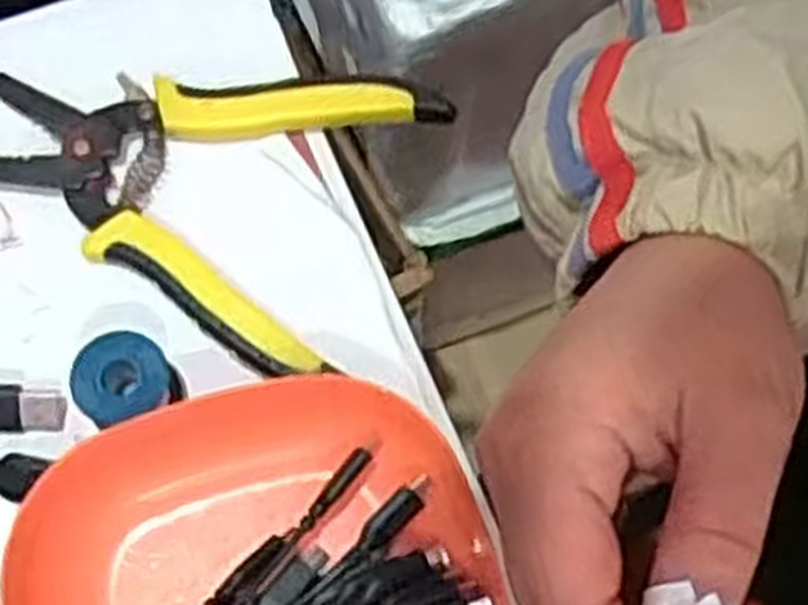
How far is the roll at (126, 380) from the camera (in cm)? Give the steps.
Edges: (72, 401), (165, 355)
Real span ≈ 3.3 cm
Span in the image = √((165 − 72)² + (401 − 355)²) = 104 px
Focal length ≈ 1170 px
Distance from the camera = focal length × real span ÷ span in the image = 1170 × 3.3 ÷ 104 = 37.1 cm
